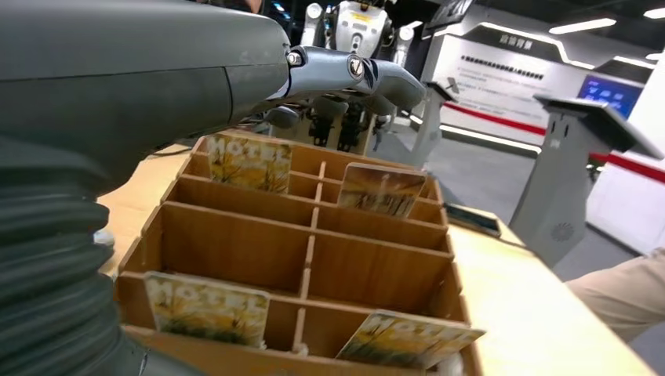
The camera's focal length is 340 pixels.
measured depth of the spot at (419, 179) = 8.7 inches.
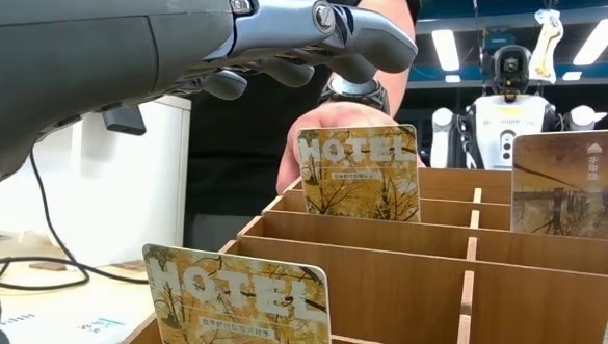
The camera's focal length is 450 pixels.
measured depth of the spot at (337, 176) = 7.5 inches.
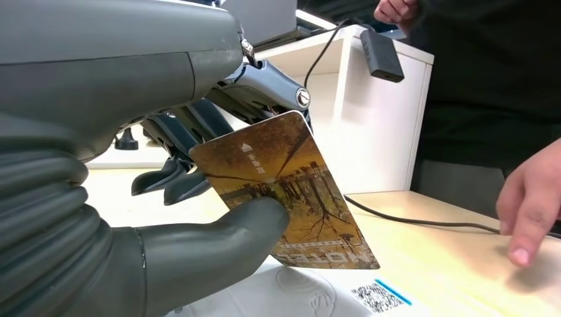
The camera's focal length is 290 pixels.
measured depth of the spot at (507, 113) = 16.4 inches.
